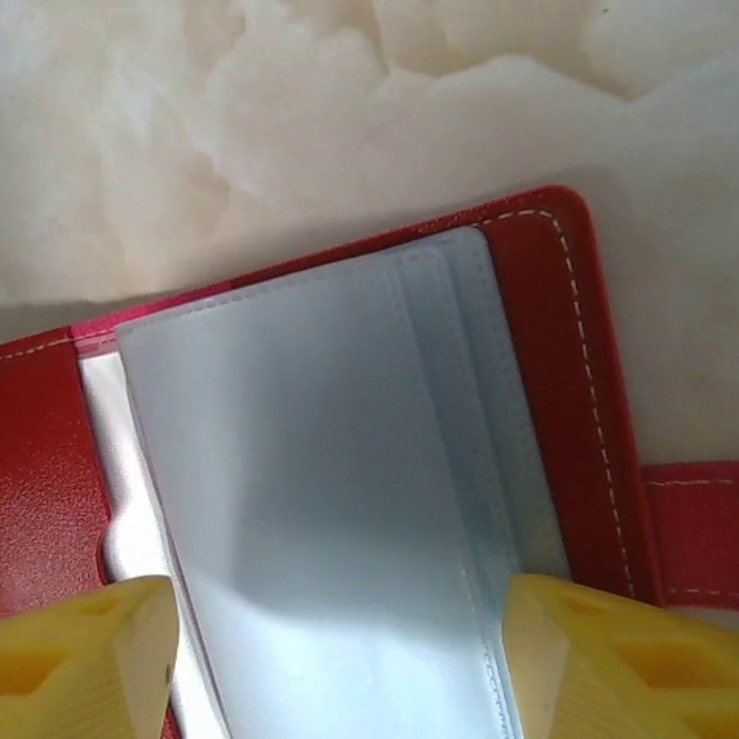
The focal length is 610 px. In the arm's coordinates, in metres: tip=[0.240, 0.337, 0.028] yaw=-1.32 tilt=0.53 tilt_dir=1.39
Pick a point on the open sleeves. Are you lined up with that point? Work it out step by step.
Open sleeves: at (307, 494)
Where the gripper would land: (360, 583)
Error right in the image ≈ -0.009 m
Error up in the image ≈ 0.014 m
Image right, in the arm's axes = (cos(yaw), sin(yaw)) = (cos(-1.32), sin(-1.32)) = (0.248, -0.969)
Image up, in the arm's axes = (-sin(yaw), cos(yaw)) = (0.969, 0.248)
Move = error right × image right + error up × image up = -0.009 × (0.248, -0.969) + 0.014 × (0.969, 0.248) = (0.011, 0.012) m
New position = tip + move = (0.240, 0.337) + (0.011, 0.012) = (0.251, 0.349) m
Length of the move = √(0.011² + 0.012²) = 0.016 m
Lined up (within 0.02 m)? 0.016 < 0.02, so yes
